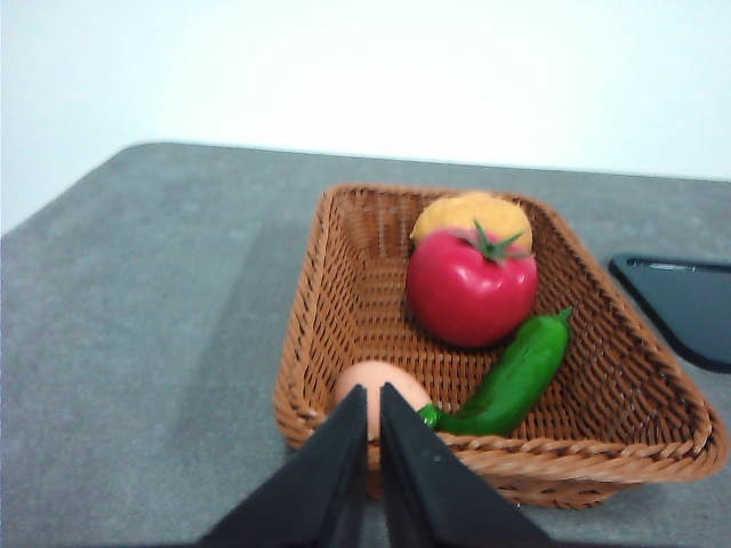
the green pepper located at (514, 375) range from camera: 28.4 cm
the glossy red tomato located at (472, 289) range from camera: 31.0 cm
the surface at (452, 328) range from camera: 32.7 cm
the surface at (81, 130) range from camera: 68.9 cm
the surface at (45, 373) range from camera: 30.5 cm
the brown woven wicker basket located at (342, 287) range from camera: 35.3 cm
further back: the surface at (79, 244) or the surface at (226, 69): the surface at (226, 69)
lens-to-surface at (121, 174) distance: 59.6 cm
